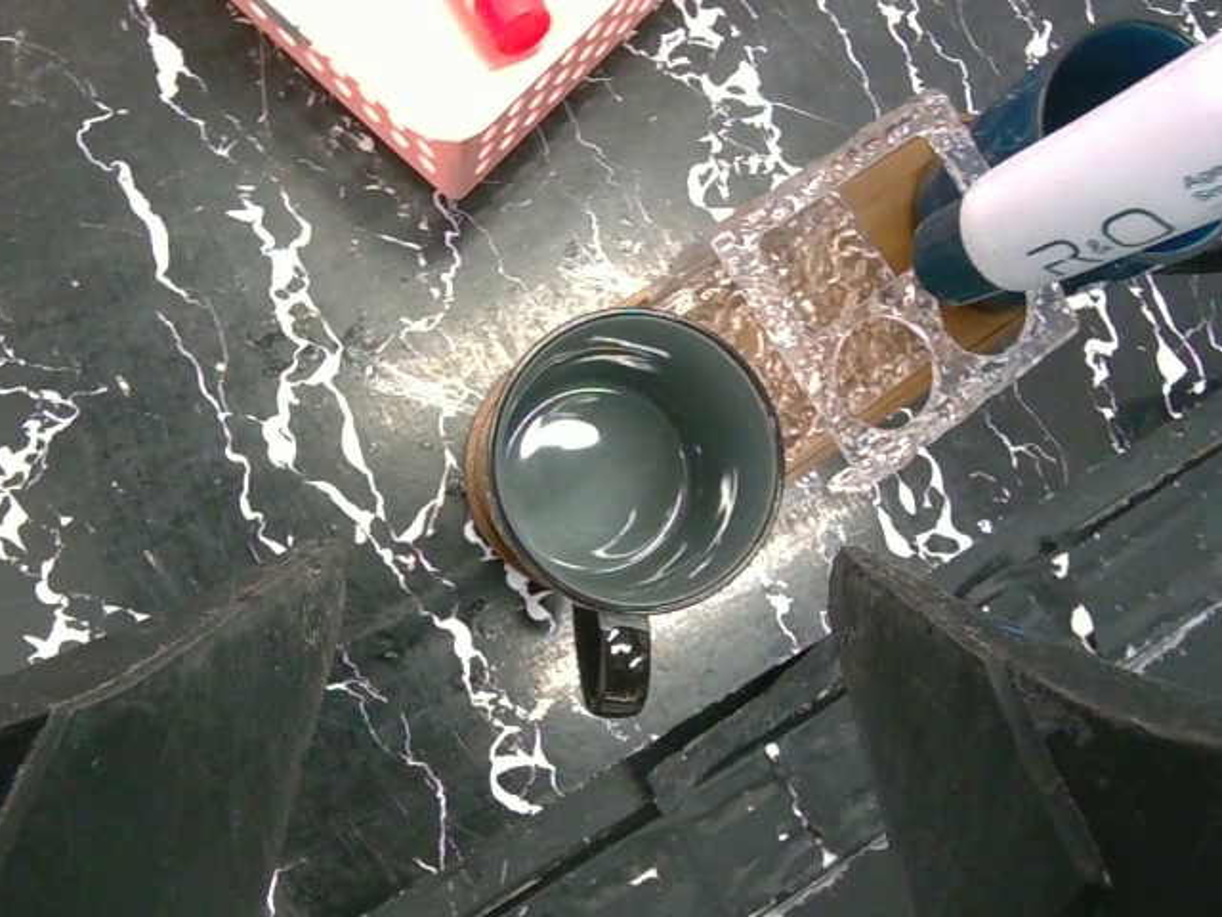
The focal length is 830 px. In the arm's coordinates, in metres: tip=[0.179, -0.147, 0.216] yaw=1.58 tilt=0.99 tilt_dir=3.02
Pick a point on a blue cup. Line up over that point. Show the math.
Blue cup: pixel (1114, 48)
Spot straight below the gripper: (527, 558)
Gap right in the picture ≈ 0.214 m
Gap up in the picture ≈ 0.185 m
Picture right, in the arm's axes = (cos(yaw), sin(yaw)) = (cos(1.58), sin(1.58)) = (-0.009, 1.000)
Picture up, in the arm's axes = (-sin(yaw), cos(yaw)) = (-1.000, -0.009)
Move = gap right · picture right + gap up · picture up = 0.214 · (-0.009, 1.000) + 0.185 · (-1.000, -0.009) = (-0.187, 0.212) m
New position = tip + move = (0.179, -0.147) + (-0.187, 0.212) = (-0.008, 0.065) m
Length of the move = √((-0.187)² + 0.212²) = 0.283 m
Lined up already (within 0.02 m)? 0.283 ≥ 0.02, so no
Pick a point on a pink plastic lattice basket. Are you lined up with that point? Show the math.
Pink plastic lattice basket: pixel (445, 94)
Spot straight below the gripper: (527, 558)
Gap right in the picture ≈ -0.025 m
Gap up in the picture ≈ 0.195 m
Picture right, in the arm's axes = (cos(yaw), sin(yaw)) = (cos(1.58), sin(1.58)) = (-0.009, 1.000)
Picture up, in the arm's axes = (-sin(yaw), cos(yaw)) = (-1.000, -0.009)
Move = gap right · picture right + gap up · picture up = -0.025 · (-0.009, 1.000) + 0.195 · (-1.000, -0.009) = (-0.195, -0.027) m
New position = tip + move = (0.179, -0.147) + (-0.195, -0.027) = (-0.016, -0.174) m
Length of the move = √((-0.195)² + (-0.027)²) = 0.197 m
Lined up (within 0.02 m)? 0.197 ≥ 0.02, so no
